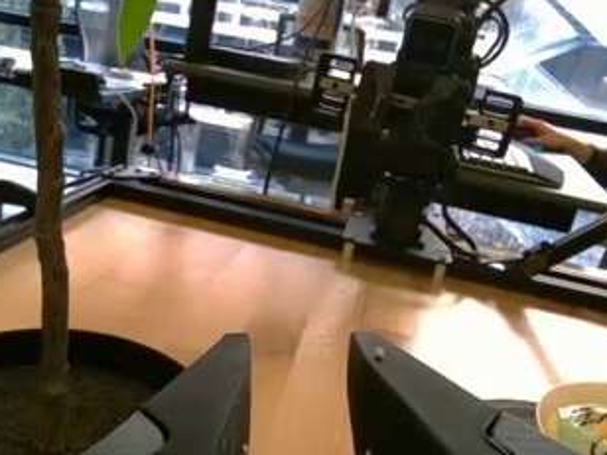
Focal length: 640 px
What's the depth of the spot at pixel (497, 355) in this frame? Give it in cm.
59 centimetres
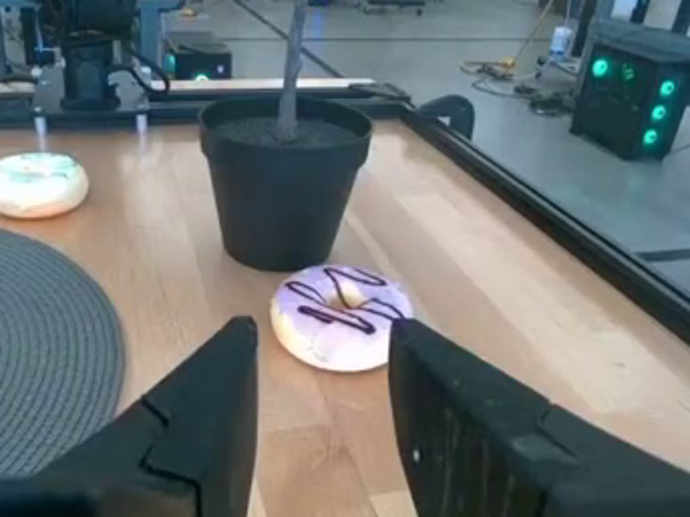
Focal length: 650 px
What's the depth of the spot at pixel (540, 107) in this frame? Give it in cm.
370 centimetres
